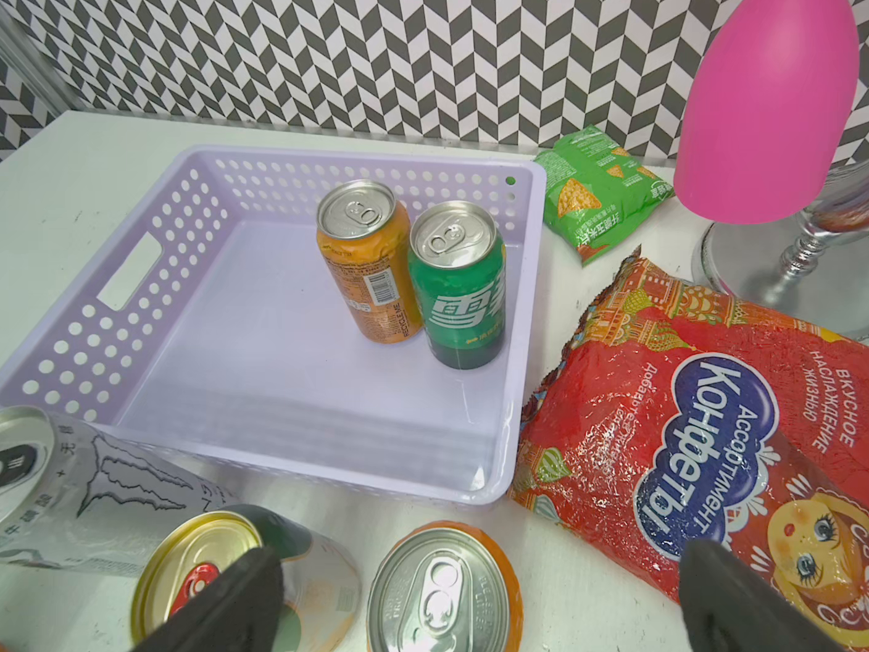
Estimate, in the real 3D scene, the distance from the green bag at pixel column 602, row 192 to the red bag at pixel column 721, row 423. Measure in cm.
22.6 cm
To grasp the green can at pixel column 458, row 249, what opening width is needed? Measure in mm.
62 mm
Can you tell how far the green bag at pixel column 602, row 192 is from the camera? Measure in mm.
397 mm
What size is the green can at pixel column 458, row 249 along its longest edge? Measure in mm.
120 mm
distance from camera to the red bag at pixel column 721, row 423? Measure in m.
0.255 m
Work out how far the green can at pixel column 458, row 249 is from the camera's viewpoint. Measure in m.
0.255 m
